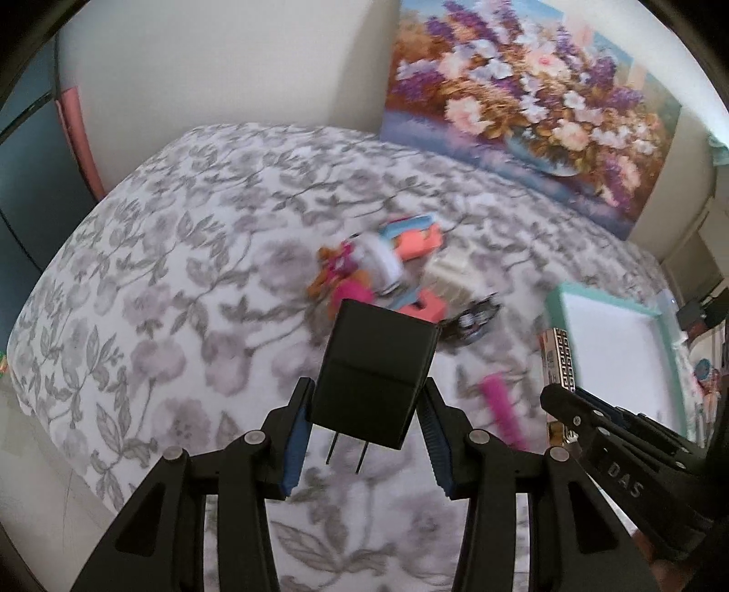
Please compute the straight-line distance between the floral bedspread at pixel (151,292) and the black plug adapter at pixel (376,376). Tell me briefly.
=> Just about 288 mm.
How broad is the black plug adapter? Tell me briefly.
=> About 38 mm across.
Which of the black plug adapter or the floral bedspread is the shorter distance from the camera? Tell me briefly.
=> The black plug adapter, I think.
